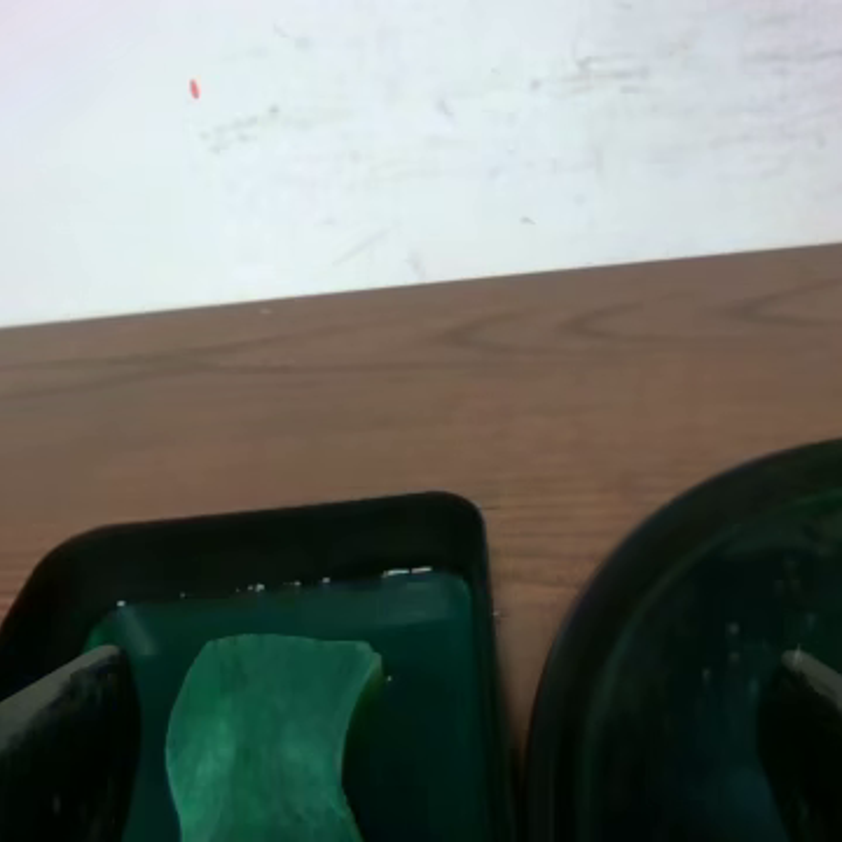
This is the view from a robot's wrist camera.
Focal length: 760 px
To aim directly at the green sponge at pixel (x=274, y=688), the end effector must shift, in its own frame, down.
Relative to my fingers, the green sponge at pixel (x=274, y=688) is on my left.
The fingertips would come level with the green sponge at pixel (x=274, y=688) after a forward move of 0.121 m.
